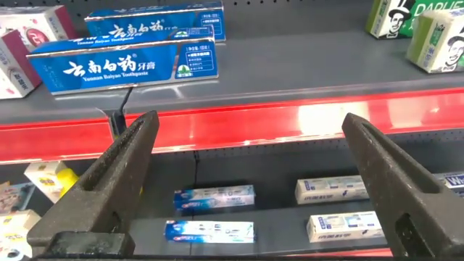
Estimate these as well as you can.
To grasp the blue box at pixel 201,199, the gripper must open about 50 millimetres.
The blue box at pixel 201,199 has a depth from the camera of 611 millimetres.
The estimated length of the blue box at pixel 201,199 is 210 millimetres.
